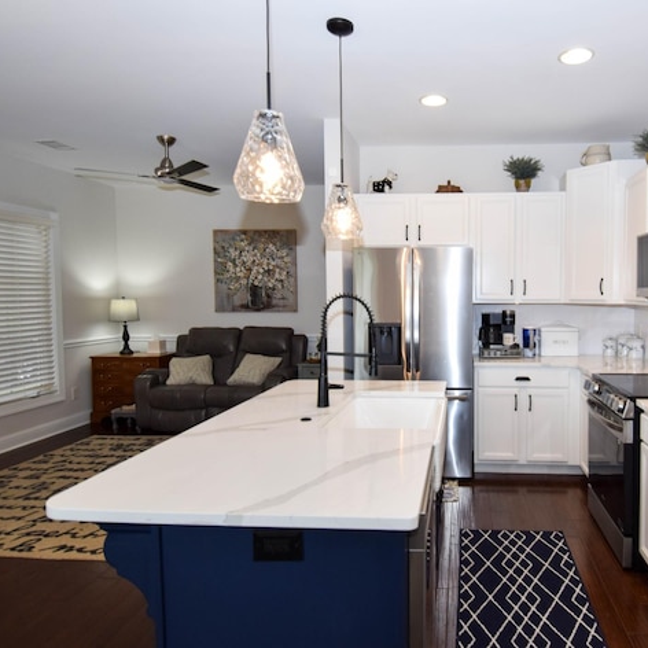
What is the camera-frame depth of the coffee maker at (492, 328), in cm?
446.5
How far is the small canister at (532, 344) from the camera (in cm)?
441.8
